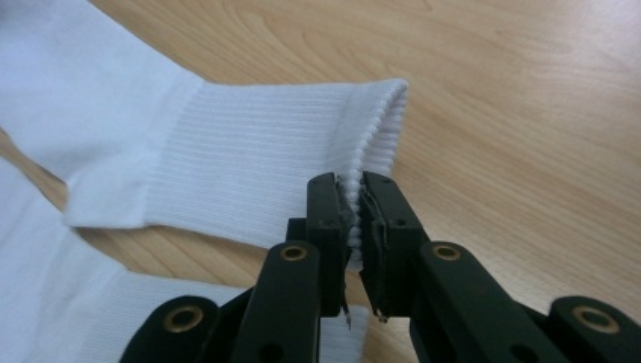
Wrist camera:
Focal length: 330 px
Q: Find the distance between pixel (174, 37) and the camera.
A: roughly 7.9in
Q: Based on this photo, what's the distance between pixel (174, 37) and pixel (182, 244)?
A: roughly 5.3in
Q: From this vantage point, how far off is pixel (327, 185)?
A: roughly 3.7in
Q: Figure out whether pixel (20, 298) or pixel (495, 89) is nearer the camera.
A: pixel (20, 298)
Q: Would you say pixel (182, 244) lies more than 2in from where the camera is? True or false?
A: true
Q: For this image, determine the depth of pixel (593, 182).
A: roughly 5.2in
Q: What is the distance between the camera and pixel (256, 239)?
A: roughly 4.3in
Q: What's the length of the vector from pixel (593, 182) to pixel (20, 298)?
A: roughly 9.0in
